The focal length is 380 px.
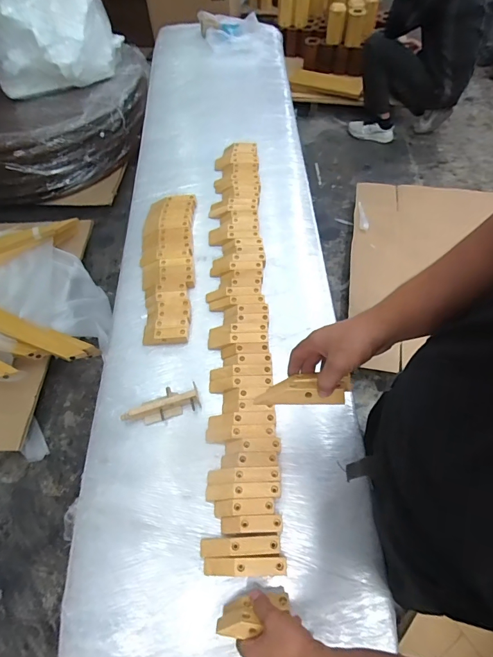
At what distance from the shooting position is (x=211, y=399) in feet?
2.46

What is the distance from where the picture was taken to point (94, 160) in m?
2.01

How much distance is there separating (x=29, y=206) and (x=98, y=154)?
461mm

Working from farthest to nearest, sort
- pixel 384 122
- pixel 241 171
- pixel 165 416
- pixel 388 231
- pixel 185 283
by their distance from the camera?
pixel 384 122 > pixel 388 231 > pixel 241 171 > pixel 185 283 > pixel 165 416

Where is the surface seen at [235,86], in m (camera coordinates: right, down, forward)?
(-0.038, -0.871, 1.373)

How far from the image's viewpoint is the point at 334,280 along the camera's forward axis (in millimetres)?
1797

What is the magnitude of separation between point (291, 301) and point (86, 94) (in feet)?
6.22

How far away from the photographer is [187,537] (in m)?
0.63

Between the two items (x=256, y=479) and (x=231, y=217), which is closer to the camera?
(x=256, y=479)

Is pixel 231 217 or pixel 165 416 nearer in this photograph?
pixel 165 416

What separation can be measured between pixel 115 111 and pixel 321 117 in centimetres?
125.9

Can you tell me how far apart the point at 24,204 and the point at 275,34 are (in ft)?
4.91

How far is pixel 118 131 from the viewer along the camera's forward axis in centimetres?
201.7

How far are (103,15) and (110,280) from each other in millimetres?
1439

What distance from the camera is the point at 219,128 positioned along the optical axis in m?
1.24

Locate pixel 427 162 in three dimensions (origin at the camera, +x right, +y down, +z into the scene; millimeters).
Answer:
(1036, -952, 2177)

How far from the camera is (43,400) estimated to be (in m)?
1.52

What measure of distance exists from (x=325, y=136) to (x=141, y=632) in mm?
2516

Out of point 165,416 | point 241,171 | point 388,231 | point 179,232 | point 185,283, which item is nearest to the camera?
point 165,416

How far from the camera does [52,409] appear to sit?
1.51m

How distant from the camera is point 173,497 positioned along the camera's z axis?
660 mm

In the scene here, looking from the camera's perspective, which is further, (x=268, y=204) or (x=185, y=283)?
(x=268, y=204)

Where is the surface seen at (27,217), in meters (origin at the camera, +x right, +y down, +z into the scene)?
(-1.211, -0.615, 2.104)
